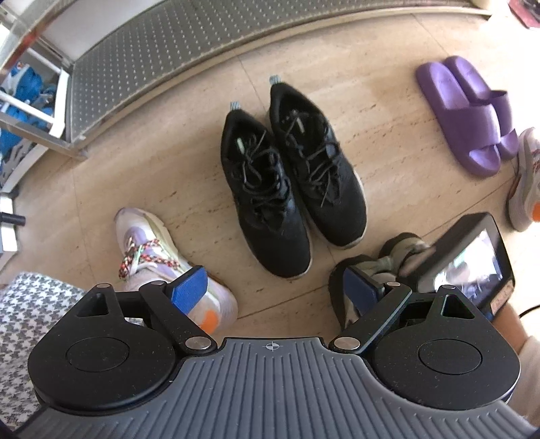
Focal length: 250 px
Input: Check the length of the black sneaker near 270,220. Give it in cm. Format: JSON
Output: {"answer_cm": 24.8}
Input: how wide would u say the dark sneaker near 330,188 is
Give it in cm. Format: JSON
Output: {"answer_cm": 7.8}
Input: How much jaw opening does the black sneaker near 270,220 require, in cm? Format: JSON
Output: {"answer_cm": 7.8}
